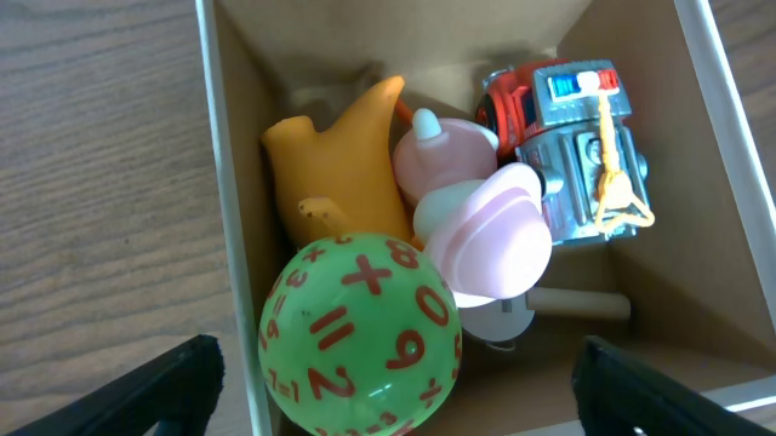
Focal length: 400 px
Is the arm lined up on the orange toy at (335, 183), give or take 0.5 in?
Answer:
no
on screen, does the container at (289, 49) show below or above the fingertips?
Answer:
above
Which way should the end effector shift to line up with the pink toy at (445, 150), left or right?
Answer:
right
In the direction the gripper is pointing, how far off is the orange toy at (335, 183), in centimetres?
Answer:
around 9.5 cm
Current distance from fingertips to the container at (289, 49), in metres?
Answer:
around 0.167 m
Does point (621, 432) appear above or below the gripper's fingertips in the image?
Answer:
below
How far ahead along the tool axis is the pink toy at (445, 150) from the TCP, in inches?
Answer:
around 4.3 in
